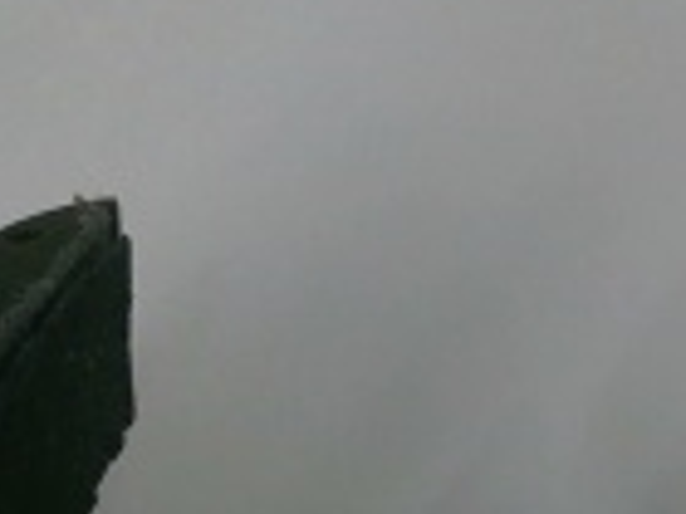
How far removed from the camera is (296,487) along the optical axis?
0.16 m

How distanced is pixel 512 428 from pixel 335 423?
0.03 meters

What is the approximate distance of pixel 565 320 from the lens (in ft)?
0.56

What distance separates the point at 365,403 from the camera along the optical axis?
16.4 cm

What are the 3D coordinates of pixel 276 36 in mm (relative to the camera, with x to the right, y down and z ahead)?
(-13, -44, 209)

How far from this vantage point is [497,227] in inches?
7.12

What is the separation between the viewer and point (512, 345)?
0.17 metres

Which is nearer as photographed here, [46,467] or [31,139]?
[46,467]

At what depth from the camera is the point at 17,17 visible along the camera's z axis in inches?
8.46

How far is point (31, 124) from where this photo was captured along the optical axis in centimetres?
19.8

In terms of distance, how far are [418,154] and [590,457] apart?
63mm

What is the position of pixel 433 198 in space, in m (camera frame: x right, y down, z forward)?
(0.016, -0.010, 0.185)

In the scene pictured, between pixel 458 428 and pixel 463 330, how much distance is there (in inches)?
0.66

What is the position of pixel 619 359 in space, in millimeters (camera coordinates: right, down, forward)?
(43, 16, 166)

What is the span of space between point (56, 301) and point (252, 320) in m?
0.09

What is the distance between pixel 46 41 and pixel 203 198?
0.05 metres

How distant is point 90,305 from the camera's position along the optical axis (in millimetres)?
87

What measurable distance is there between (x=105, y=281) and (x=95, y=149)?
4.30 inches

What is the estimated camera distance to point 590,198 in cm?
18.3
